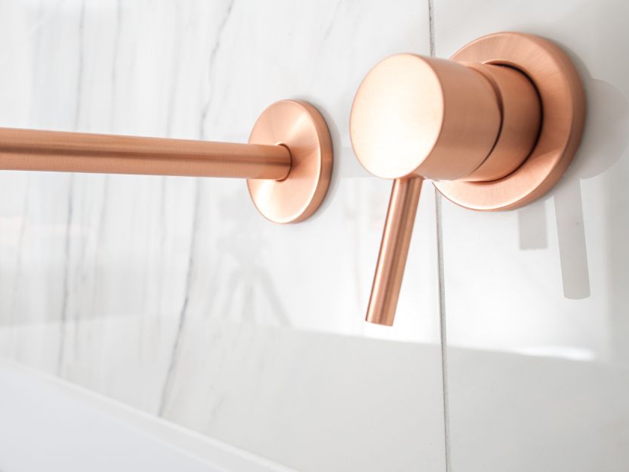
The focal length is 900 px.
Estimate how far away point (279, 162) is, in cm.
45.0
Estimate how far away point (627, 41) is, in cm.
32.2
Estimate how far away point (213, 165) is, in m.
0.396
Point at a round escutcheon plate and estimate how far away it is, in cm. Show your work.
Location: (552, 126)
Opposite edges: (511, 208), (544, 40)
Apparent span = √((544 - 511)² + (208 - 40)²) = 171 px
Physical span ≈ 6.5 cm
Depth = focal length · physical span / apparent span = 900 · 6.5 / 171 = 34.2 cm
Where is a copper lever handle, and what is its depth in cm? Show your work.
Location: (463, 135)
Opposite edges: (365, 316), (559, 49)
Apparent span = √((559 - 365)² + (316 - 49)²) = 330 px
Physical span ≈ 11.9 cm
Depth = focal length · physical span / apparent span = 900 · 11.9 / 330 = 32.5 cm
